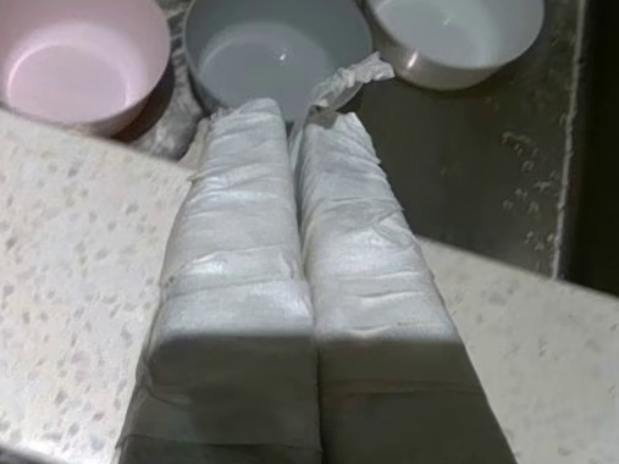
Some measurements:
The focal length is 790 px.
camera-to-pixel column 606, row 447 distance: 0.239 metres
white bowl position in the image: column 454, row 5
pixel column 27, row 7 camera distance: 0.485 metres
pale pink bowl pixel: column 68, row 44
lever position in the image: not found
